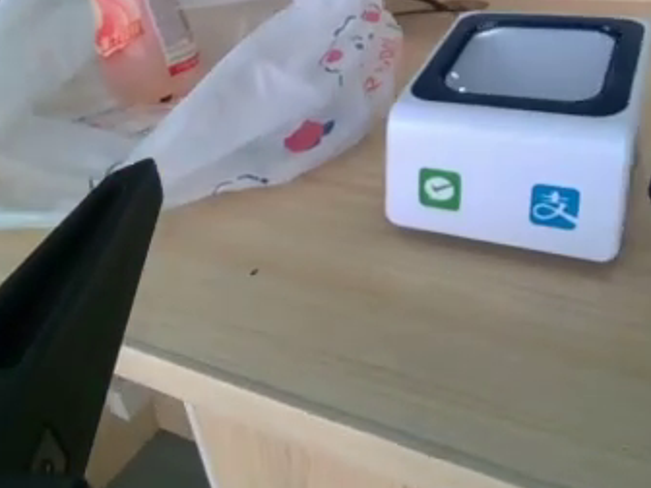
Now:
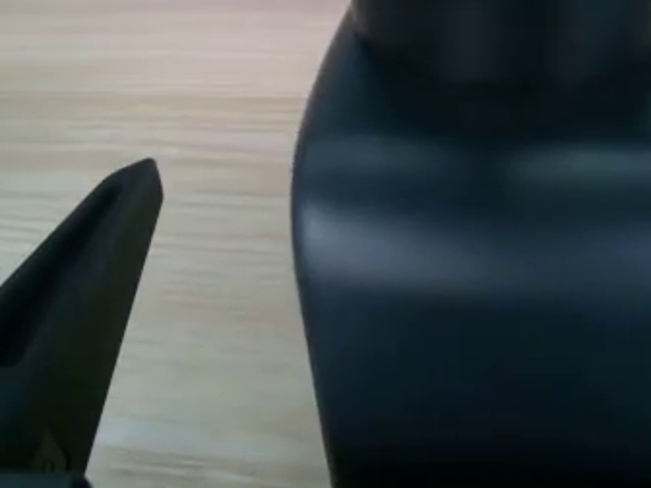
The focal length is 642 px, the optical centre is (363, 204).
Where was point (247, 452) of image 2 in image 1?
out of view
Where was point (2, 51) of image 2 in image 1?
hidden
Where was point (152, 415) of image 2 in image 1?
out of view
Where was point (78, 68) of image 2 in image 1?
out of view
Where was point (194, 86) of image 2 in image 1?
out of view
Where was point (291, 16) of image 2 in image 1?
out of view
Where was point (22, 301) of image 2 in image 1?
on the gripper
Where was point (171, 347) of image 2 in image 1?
out of view
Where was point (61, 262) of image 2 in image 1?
on the gripper
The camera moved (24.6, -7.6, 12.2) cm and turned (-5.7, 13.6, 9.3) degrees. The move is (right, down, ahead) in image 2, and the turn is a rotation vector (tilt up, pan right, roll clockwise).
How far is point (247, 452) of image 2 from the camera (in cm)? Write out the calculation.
Match in image 1: out of view, so can't triangulate
Depth by eye ≈ 14.8 cm
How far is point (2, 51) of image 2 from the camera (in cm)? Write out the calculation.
Match in image 1: hidden, so can't triangulate
Depth by eye ≈ 33.9 cm
